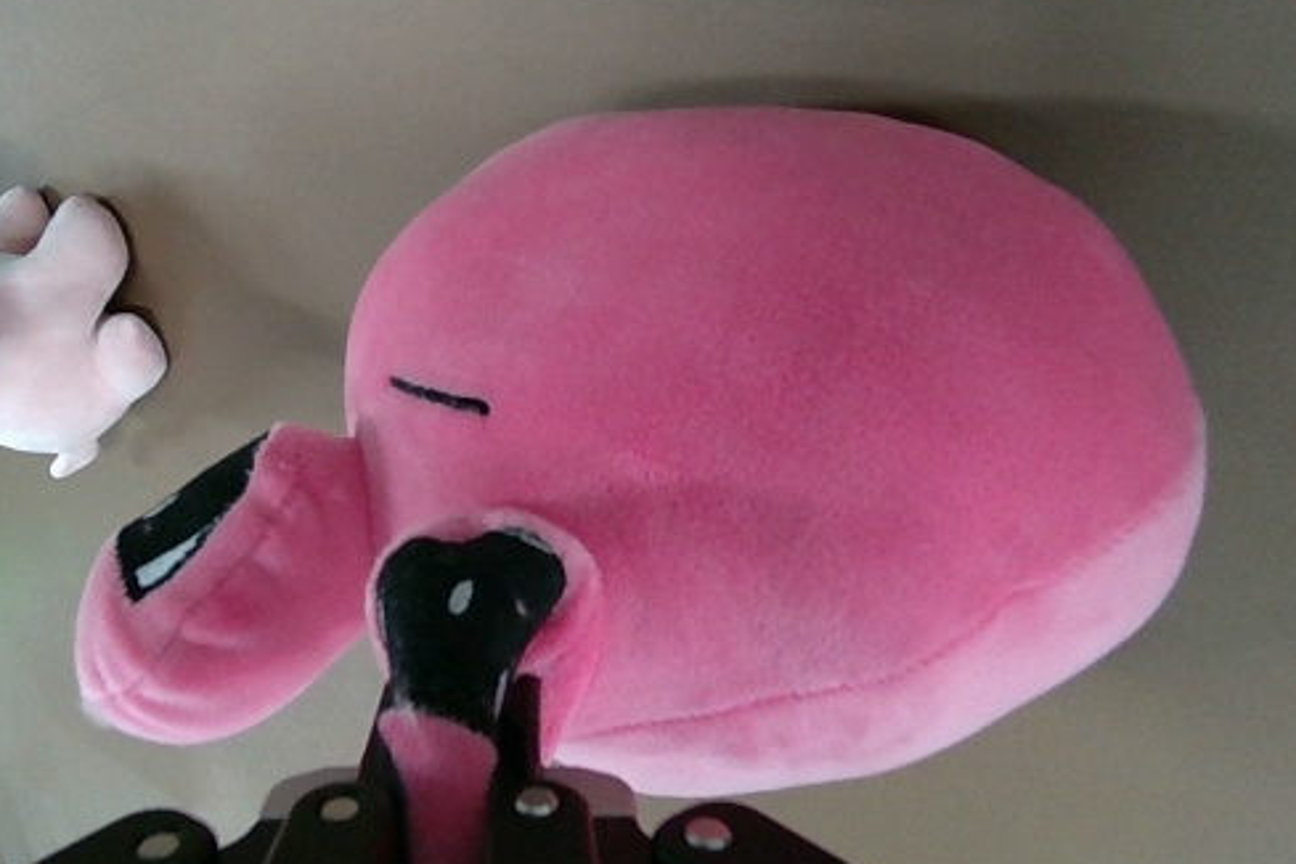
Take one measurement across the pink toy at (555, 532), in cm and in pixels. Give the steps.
Real size ≈ 21.1 cm
Edges: (148, 736), (1120, 250)
Apparent size = √((1120 - 148)² + (736 - 250)²) = 1087 px
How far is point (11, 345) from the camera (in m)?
0.430
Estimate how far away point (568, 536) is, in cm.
16.4
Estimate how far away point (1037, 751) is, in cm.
31.8
